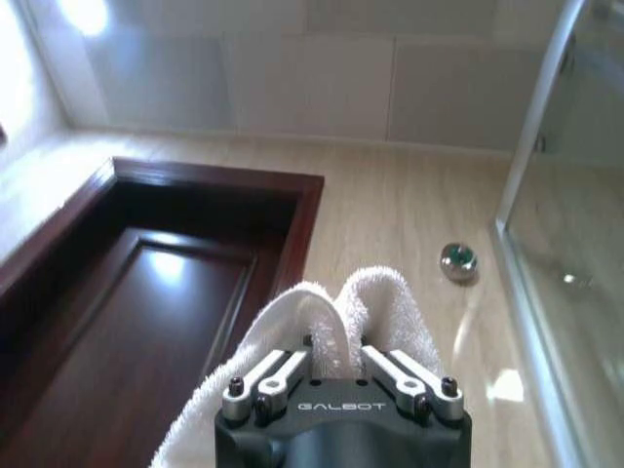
what is distance of pixel (604, 161) to the camera
Tell me briefly. -> Maybe 0.549 m.
Tell me which of pixel (21, 50) and pixel (544, 135) sits nearer to the lens. Tell me briefly. -> Closer: pixel (544, 135)
Give an estimate of the distance between pixel (285, 209) and pixel (604, 161). Answer in a sentence. -> My estimate is 0.799 m.
Find the distance between pixel (221, 19) and pixel (21, 50). Answer in a sentence. -> My estimate is 0.872 m.
If I'm looking through this camera, how far away is pixel (120, 40)? Tell me briefly. -> 1.231 m or so.
